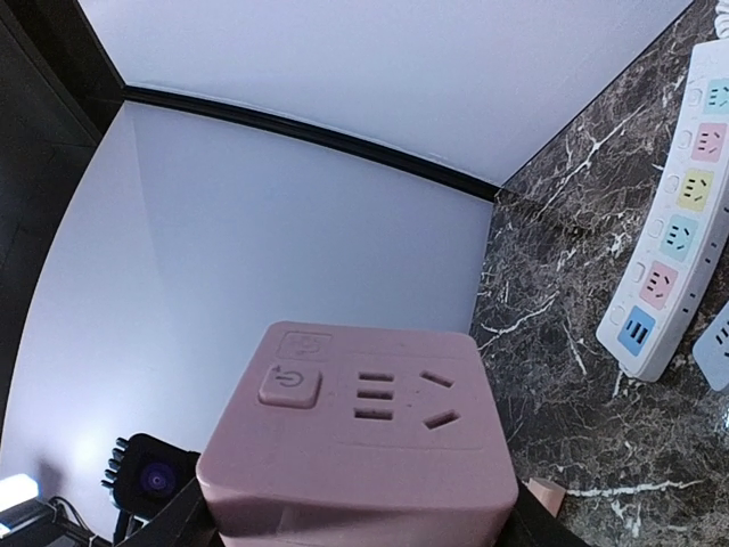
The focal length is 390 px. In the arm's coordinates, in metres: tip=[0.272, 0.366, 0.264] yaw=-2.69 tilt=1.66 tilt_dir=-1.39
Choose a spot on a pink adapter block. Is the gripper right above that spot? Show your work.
Pink adapter block: at (358, 438)
Going straight down, the gripper lands: right of the image
Error right in the image ≈ 0.022 m (measured parallel to the ground, though from here the point appears left of the landing spot)
Error up in the image ≈ -0.017 m
Image right, in the arm's axes = (cos(yaw), sin(yaw)) = (cos(-2.69), sin(-2.69)) = (-0.900, -0.436)
Image up, in the arm's axes = (-sin(yaw), cos(yaw)) = (0.436, -0.900)
Move = error right × image right + error up × image up = 0.022 × (-0.900, -0.436) + (-0.017) × (0.436, -0.900) = (-0.027, 0.006) m
Goal = tip + move = (0.272, 0.366) + (-0.027, 0.006) = (0.245, 0.372) m
Length of the move = √((-0.027)² + 0.006²) = 0.028 m
Lined up (within 0.02 m)? 0.028 ≥ 0.02, so no
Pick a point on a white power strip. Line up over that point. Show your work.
White power strip: at (672, 264)
Going straight down, the gripper lands: right of the image
Error right in the image ≈ 0.110 m (measured parallel to the ground, though from here the point appears left of the landing spot)
Error up in the image ≈ 0.152 m
Image right, in the arm's axes = (cos(yaw), sin(yaw)) = (cos(-2.69), sin(-2.69)) = (-0.900, -0.436)
Image up, in the arm's axes = (-sin(yaw), cos(yaw)) = (0.436, -0.900)
Move = error right × image right + error up × image up = 0.110 × (-0.900, -0.436) + 0.152 × (0.436, -0.900) = (-0.033, -0.185) m
Goal = tip + move = (0.272, 0.366) + (-0.033, -0.185) = (0.239, 0.181) m
Length of the move = √((-0.033)² + (-0.185)²) = 0.188 m
Lined up already (within 0.02 m)? 0.188 ≥ 0.02, so no
